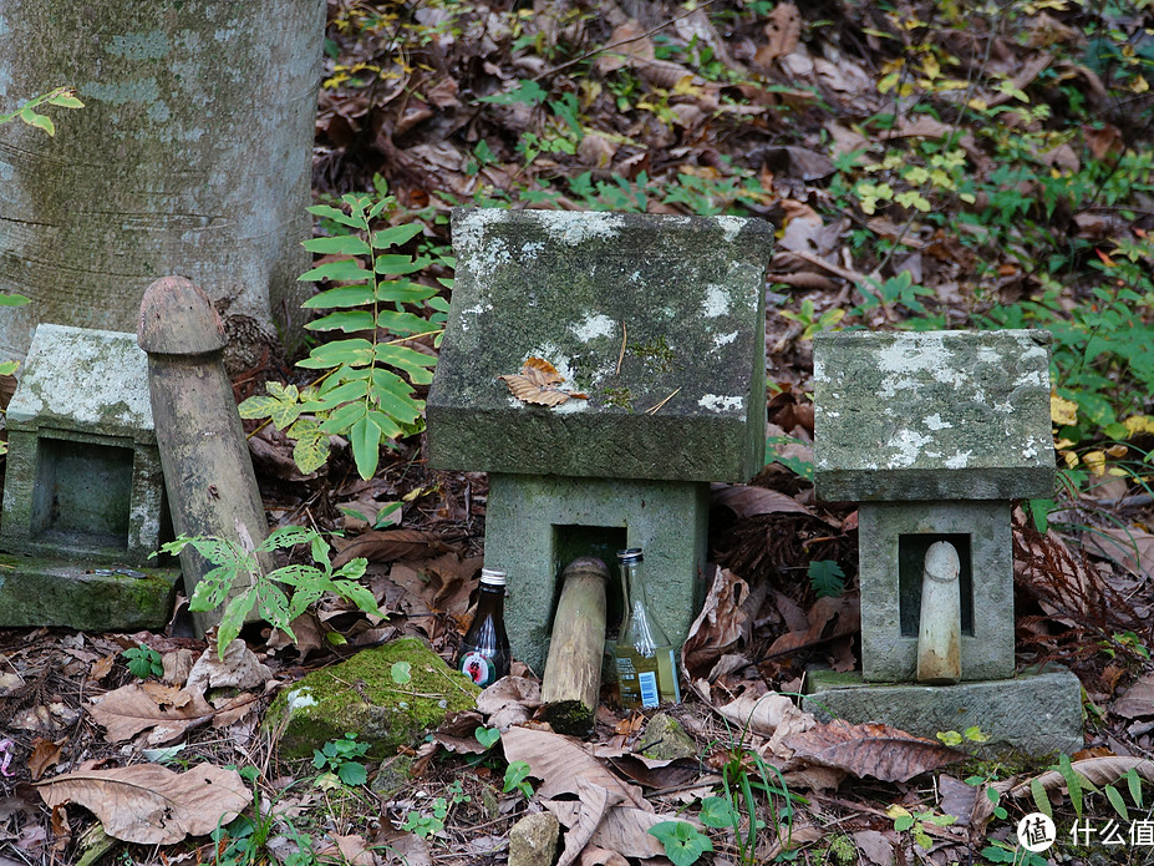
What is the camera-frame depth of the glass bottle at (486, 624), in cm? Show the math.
Edges: (490, 568), (482, 686)
True size across the line of sight ≈ 31.4 cm
Apparent size = sqrt((490 - 482)^2 + (686 - 568)^2) = 118 px
Focal length ≈ 1160 px
Distance = focal length * true size / apparent size = 1160 * 31.4 / 118 = 308.7 cm
